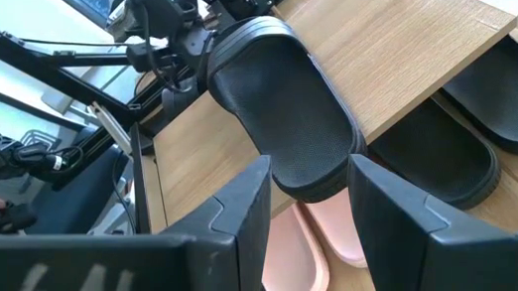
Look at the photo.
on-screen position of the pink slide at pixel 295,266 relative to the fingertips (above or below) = below
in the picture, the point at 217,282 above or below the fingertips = below
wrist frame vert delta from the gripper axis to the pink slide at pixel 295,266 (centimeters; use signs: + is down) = +24
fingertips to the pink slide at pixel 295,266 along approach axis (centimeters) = 18
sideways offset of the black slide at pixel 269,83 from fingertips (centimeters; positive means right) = -2
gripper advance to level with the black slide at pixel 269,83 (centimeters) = 19
